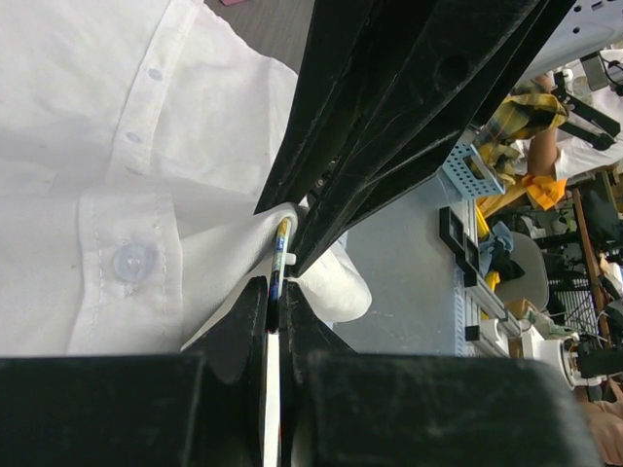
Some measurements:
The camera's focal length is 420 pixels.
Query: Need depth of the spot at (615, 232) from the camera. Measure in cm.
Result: The camera is 302.7 centimetres from the spot at (615, 232).
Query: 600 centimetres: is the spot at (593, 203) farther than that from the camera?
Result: no
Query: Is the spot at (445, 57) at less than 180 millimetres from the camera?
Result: yes
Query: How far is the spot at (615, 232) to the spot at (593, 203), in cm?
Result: Approximately 25.8 centimetres.
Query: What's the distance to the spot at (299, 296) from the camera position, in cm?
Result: Roughly 12.2 centimetres.
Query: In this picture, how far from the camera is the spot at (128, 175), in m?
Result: The camera is 0.338 metres from the spot at (128, 175).
